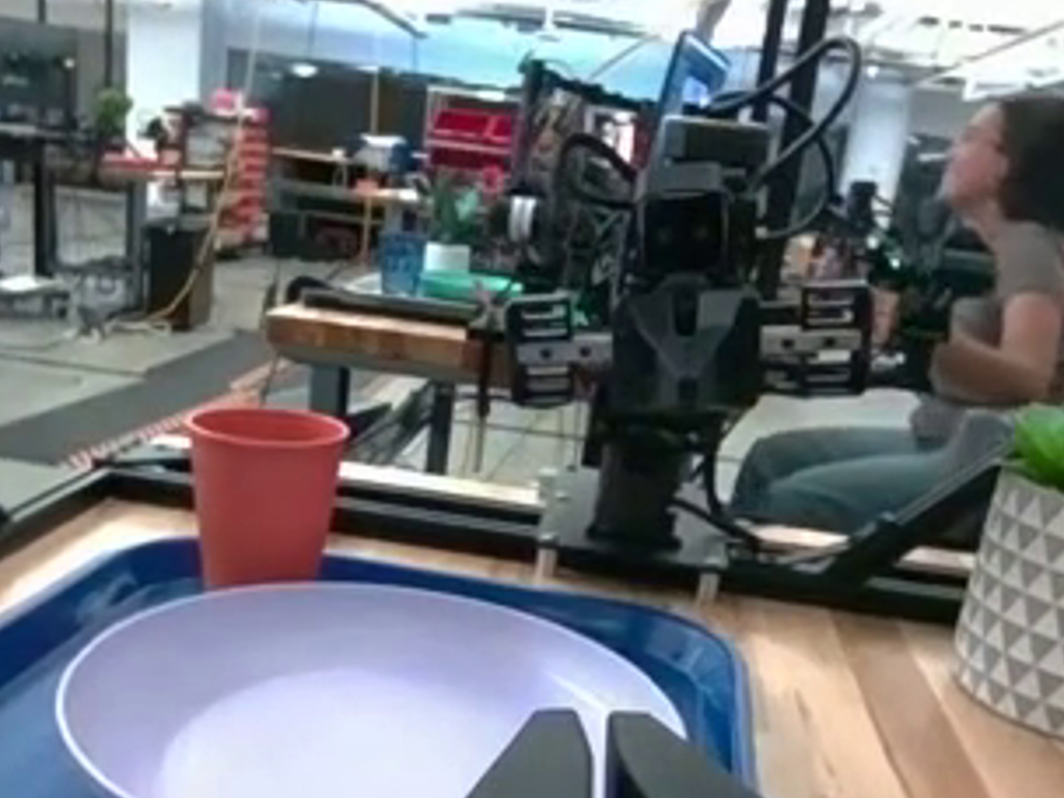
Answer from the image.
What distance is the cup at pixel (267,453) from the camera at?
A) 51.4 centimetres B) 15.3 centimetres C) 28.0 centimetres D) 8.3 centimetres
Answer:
A) 51.4 centimetres
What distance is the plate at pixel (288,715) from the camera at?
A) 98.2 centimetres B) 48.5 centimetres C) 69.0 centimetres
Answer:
B) 48.5 centimetres
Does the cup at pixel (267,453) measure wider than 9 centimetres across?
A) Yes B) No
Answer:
B) No
